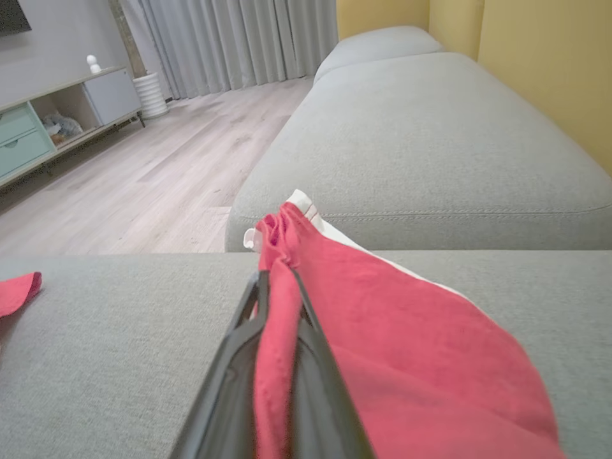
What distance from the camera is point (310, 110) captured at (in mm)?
816

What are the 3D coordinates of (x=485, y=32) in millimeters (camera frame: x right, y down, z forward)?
(586, -646, 1121)

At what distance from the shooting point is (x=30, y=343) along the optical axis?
0.250 metres

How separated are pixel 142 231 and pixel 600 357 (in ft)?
4.216

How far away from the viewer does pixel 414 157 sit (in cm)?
49.6

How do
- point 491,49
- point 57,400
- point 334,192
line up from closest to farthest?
1. point 57,400
2. point 334,192
3. point 491,49

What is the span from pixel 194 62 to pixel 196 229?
300.9cm

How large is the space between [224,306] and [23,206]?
2.113 meters

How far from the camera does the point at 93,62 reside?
2.401 m

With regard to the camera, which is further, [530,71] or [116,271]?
[530,71]

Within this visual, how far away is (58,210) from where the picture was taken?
151.5 centimetres

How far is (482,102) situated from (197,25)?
3456 millimetres

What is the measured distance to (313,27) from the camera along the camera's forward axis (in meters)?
3.095

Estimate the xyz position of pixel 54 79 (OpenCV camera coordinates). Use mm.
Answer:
(-1909, -1155, 2235)

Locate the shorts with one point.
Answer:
(404, 343)

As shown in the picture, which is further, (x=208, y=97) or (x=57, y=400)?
(x=208, y=97)

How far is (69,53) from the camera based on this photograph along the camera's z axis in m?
2.362

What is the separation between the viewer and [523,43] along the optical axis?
827 mm
